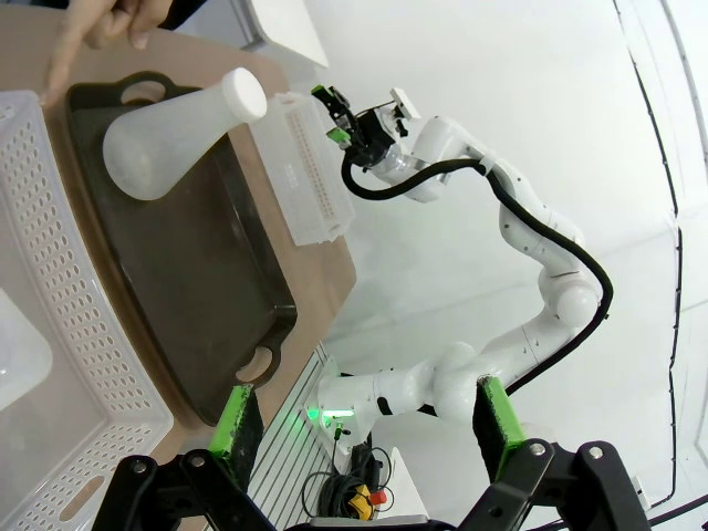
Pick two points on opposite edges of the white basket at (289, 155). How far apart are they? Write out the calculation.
Real span ≈ 28.5 cm
Edges: (277, 94), (333, 239)
Apparent span = √((333 - 277)² + (239 - 94)²) = 155 px
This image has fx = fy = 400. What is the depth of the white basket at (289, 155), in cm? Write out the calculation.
Depth = focal length × real span / apparent span = 400 × 28.5 / 155 = 73.5 cm
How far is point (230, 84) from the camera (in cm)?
32.0
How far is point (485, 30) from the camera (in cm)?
127.8
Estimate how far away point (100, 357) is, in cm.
27.2
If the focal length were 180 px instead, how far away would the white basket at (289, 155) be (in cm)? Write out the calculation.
Depth = focal length × real span / apparent span = 180 × 28.5 / 155 = 33.1 cm
